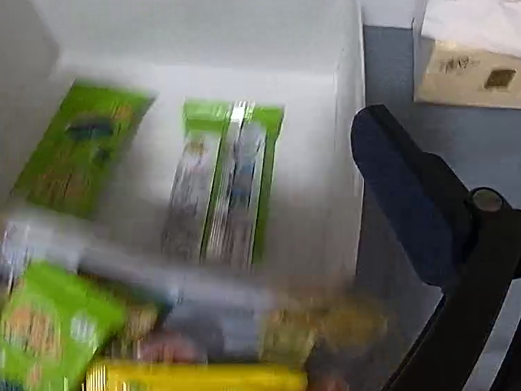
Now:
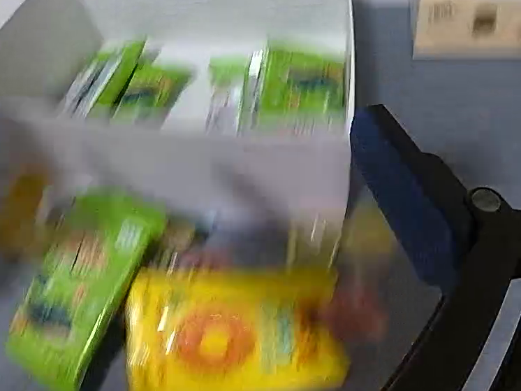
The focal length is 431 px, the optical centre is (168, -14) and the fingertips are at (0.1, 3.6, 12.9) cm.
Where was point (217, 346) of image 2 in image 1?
out of view
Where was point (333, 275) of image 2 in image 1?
[305, 374]
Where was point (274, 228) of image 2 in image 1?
[245, 307]
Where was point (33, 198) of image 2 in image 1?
out of view
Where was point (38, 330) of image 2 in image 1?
out of view
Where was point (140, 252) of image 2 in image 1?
[95, 344]
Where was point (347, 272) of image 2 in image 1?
[320, 364]
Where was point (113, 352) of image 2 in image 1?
out of view
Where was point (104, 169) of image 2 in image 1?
[55, 231]
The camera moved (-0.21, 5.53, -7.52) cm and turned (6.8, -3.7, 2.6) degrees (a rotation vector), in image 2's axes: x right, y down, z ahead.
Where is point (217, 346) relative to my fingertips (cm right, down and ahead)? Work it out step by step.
In image 1: out of view, so can't triangulate
Depth by eye ≈ 18.1 cm
Right of the camera ≈ 2.8 cm
Down from the camera ≈ 20.6 cm
From the fingertips = (right, down, depth) - fingertips = (2.8, 20.6, 18.1) - (0.1, 3.6, 12.9) = (2.7, 17.0, 5.2) cm
Between the fingers? no
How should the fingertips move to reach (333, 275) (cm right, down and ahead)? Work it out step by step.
In image 1: (305, 374)
Lens distortion: too large to triangulate
Depth by eye ≈ 20.7 cm
Right of the camera ≈ 10.2 cm
Down from the camera ≈ 17.8 cm
From the fingertips = (right, down, depth) - fingertips = (10.2, 17.8, 20.7) - (0.1, 3.6, 12.9) = (10.1, 14.2, 7.8) cm
Between the fingers? no
